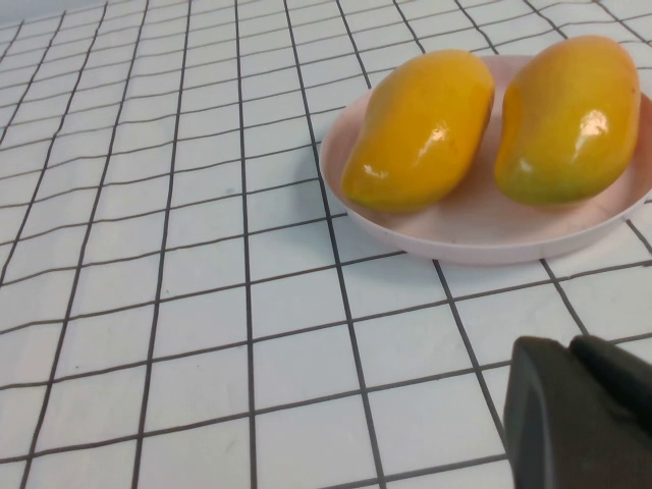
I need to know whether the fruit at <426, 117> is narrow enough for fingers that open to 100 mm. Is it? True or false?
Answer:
True.
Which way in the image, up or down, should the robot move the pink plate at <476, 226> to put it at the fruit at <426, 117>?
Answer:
Up.
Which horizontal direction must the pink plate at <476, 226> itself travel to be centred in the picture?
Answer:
Left.
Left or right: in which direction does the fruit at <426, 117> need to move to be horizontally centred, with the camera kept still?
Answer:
Left.
